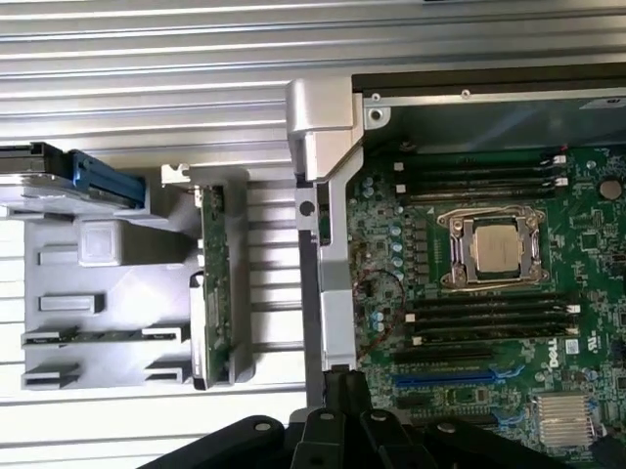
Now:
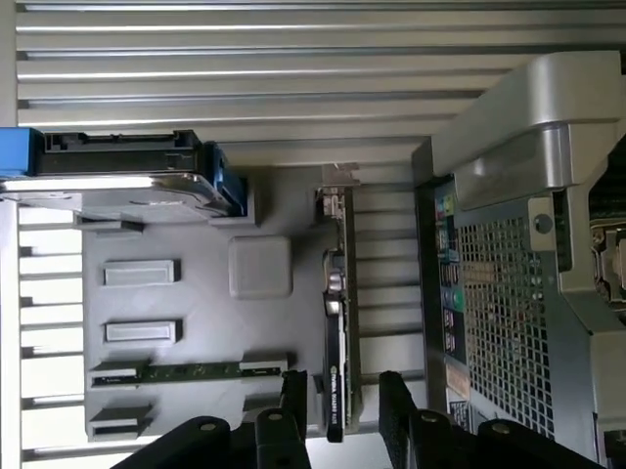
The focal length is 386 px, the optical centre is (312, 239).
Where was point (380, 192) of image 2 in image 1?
[272, 188]
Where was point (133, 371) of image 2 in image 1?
[57, 334]
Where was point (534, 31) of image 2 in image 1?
[414, 44]
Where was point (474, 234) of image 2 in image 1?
hidden
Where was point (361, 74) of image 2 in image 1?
[258, 87]
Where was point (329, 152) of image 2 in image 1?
[228, 154]
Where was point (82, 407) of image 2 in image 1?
[24, 365]
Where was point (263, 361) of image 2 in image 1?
[162, 327]
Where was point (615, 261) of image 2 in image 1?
[472, 246]
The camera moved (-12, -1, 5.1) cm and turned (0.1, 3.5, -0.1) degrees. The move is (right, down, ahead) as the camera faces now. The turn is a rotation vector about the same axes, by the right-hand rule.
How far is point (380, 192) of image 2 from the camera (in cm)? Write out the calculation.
In image 1: (272, 188)
Lens distortion: small
Corrected for the turn = (272, 188) rotated by (-0.1, -3.5, 0.1) degrees = (248, 188)
Disparity in x = 248 - 380 = -132 px
Pixels from centre = 248 - 312 = -64 px
Depth = (focal length * move right - pixels from centre * move ahead) / disparity = (386 * (-12) - (-64) * 5.1) / (-132) = (-4632 - (-326.4)) / (-132) = -4305.6 / (-132) = 32.6 cm
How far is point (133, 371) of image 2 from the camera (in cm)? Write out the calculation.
In image 1: (57, 334)
Lens distortion: small
Corrected for the turn = (57, 334) rotated by (-0.1, -3.5, 0.1) degrees = (21, 338)
Disparity in x = 21 - 133 = -112 px
Pixels from centre = 21 - 312 = -291 px
Depth = (focal length * move right - pixels from centre * move ahead) / disparity = (386 * (-12) - (-291) * 5.1) / (-112) = (-4632 - (-1484.1)) / (-112) = -3147.9 / (-112) = 28.1 cm
